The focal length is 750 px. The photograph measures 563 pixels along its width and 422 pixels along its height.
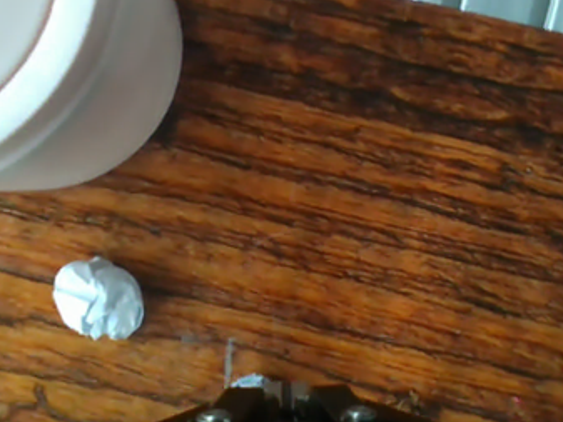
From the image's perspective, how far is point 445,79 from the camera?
1.084ft

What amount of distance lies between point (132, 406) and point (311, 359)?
3.19 inches

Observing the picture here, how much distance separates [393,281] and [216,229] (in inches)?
3.21

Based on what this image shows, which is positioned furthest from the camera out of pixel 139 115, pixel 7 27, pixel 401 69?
pixel 401 69

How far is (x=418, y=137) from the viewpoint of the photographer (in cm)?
33.2

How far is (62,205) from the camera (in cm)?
33.7

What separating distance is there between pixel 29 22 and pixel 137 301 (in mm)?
153

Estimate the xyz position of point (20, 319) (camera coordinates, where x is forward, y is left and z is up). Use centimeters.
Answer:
(33.8, 11.4, -4.8)

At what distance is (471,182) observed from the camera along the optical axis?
13.03 inches

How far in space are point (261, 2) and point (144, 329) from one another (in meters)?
0.154

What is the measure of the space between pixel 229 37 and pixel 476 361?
0.590 ft

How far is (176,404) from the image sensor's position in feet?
1.096

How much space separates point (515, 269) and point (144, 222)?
0.165 meters

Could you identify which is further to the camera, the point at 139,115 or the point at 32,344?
the point at 32,344

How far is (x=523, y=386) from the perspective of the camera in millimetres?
331

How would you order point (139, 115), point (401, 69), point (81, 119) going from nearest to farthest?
point (81, 119), point (139, 115), point (401, 69)

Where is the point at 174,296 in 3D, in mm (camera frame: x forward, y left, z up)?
(336, 47, -38)

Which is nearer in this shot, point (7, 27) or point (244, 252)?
point (7, 27)

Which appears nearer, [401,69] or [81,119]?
[81,119]

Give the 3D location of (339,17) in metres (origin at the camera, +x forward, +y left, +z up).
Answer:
(0.331, -0.026, 0.086)

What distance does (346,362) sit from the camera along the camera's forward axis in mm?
334

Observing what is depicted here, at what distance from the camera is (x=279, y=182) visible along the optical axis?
1.095ft

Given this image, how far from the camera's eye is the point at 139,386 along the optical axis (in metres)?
0.336
